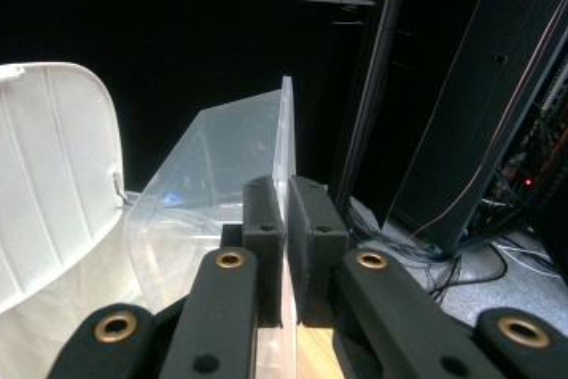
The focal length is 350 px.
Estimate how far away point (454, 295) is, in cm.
142.7
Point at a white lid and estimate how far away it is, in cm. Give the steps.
Location: (15, 158)
Edge pixels: (15, 64), (15, 303)
Span in pixels = 303 - 64 = 239 px
Real span ≈ 15.9 cm
Depth = focal length × real span / span in pixels = 350 × 15.9 / 239 = 23.3 cm
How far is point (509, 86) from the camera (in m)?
1.160
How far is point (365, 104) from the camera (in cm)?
138.4
